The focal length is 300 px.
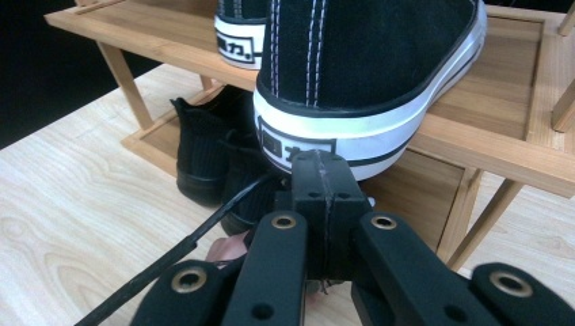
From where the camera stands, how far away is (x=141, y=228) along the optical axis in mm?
343

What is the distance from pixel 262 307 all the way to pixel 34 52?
1.200 meters

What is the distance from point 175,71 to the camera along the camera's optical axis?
0.616m

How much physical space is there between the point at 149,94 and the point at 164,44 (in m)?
0.348

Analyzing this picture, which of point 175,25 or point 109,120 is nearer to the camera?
point 175,25

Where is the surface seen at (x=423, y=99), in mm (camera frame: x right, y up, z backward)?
(64, 29, -137)

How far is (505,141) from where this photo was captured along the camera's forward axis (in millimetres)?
142

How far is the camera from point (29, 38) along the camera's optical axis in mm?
874

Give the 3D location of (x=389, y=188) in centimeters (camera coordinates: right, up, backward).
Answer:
(12.7, -3.2, -36.5)

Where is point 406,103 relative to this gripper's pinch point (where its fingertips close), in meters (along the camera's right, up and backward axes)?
(0.044, 0.033, -0.019)

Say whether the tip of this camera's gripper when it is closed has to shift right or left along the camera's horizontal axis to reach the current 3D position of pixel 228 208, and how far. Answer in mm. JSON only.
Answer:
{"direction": "left", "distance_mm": 50}

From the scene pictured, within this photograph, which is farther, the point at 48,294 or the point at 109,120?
the point at 109,120

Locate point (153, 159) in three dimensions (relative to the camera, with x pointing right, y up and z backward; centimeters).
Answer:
(-18.7, 0.4, -41.5)

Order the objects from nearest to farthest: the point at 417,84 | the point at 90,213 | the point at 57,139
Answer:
the point at 417,84
the point at 90,213
the point at 57,139

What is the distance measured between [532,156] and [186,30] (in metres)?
0.284

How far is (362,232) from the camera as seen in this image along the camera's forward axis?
0.071 m

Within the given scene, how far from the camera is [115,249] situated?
0.325m

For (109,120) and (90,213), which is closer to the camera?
(90,213)

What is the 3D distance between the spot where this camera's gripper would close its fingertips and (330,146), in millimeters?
19

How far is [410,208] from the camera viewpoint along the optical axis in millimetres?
341

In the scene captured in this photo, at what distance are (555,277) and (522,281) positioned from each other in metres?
0.325

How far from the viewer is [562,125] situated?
0.144 meters

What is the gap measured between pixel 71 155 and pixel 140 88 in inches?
7.50

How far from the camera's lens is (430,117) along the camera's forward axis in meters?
0.159

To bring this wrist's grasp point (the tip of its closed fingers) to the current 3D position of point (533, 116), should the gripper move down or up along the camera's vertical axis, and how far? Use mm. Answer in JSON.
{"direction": "up", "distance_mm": 31}

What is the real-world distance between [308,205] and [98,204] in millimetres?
385

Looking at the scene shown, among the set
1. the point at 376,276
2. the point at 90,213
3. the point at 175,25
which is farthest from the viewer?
the point at 90,213
